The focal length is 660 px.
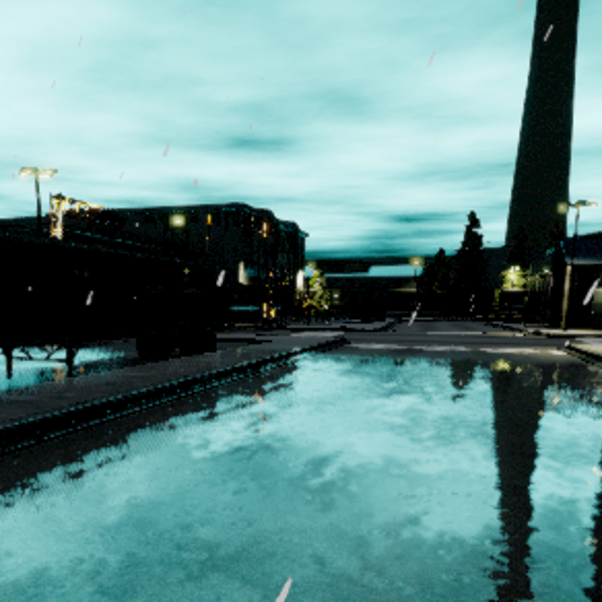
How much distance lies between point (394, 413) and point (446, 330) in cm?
5075

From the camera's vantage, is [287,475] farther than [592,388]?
No

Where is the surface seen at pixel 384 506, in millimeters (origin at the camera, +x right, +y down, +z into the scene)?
(885, 2211, 7010)

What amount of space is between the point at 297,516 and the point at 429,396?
33.6ft

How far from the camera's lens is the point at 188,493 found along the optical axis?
7.04m

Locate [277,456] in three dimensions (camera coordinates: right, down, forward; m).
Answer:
(-0.33, 2.21, 9.13)

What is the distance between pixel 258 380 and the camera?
61.4ft

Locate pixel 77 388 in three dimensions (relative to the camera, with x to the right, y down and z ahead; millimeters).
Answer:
(-4850, 1899, 13700)

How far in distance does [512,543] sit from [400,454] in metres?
3.60

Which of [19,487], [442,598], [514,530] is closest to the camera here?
[442,598]

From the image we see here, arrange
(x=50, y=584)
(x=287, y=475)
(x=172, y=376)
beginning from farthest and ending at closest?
(x=172, y=376), (x=287, y=475), (x=50, y=584)

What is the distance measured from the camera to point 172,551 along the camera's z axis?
17.3ft

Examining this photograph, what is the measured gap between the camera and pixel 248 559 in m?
5.22

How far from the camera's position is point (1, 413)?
33.6 feet

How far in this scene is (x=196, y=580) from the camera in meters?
4.72

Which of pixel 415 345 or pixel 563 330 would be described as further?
pixel 563 330

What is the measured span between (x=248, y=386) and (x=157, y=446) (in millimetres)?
7785

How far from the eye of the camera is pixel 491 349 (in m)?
36.0

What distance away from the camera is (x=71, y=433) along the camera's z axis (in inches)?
394

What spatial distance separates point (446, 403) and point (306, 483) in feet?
26.7

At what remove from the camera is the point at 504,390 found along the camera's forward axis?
18.0 metres

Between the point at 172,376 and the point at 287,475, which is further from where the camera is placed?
the point at 172,376

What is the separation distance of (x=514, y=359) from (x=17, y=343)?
20605mm
